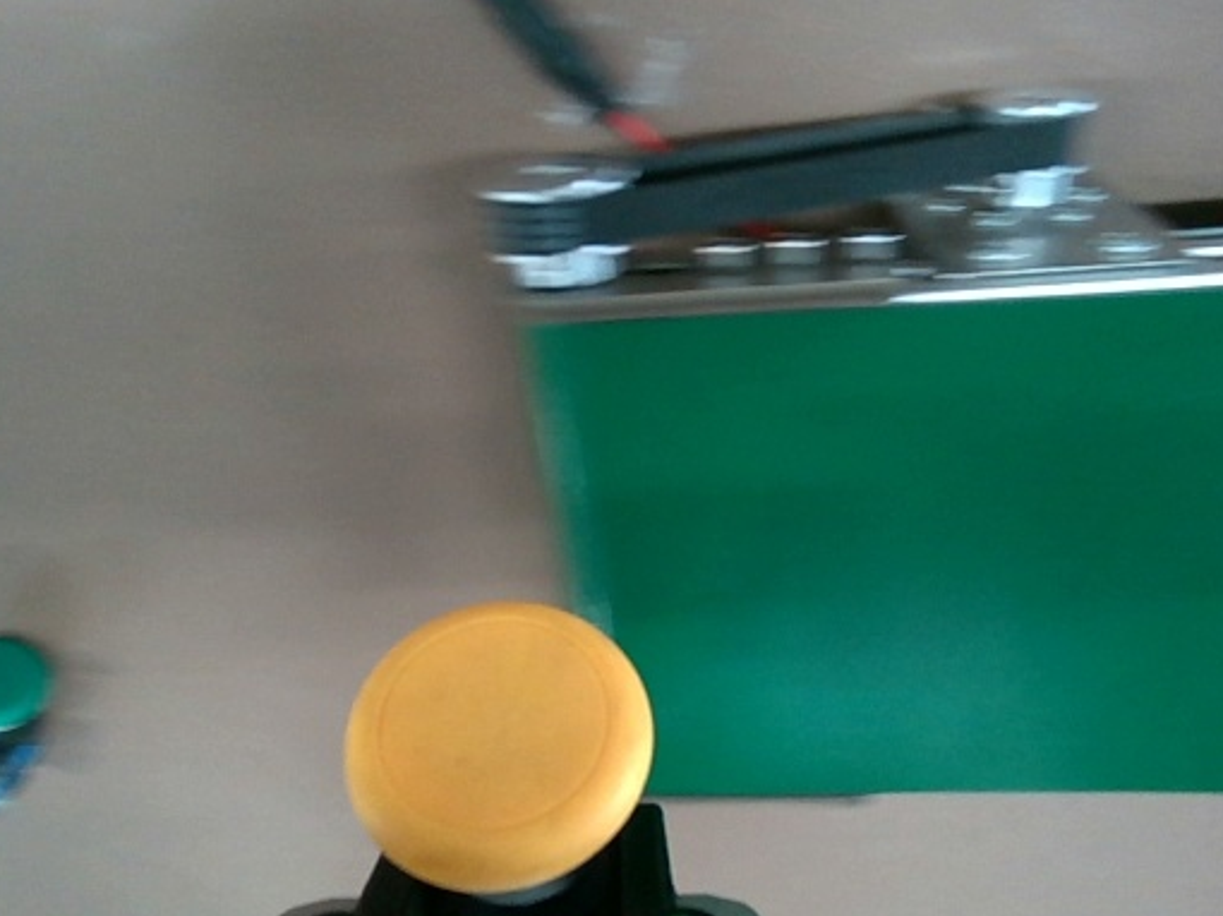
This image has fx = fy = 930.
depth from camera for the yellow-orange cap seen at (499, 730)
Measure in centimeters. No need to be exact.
12 cm
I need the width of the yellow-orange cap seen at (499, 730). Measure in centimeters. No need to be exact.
4 cm
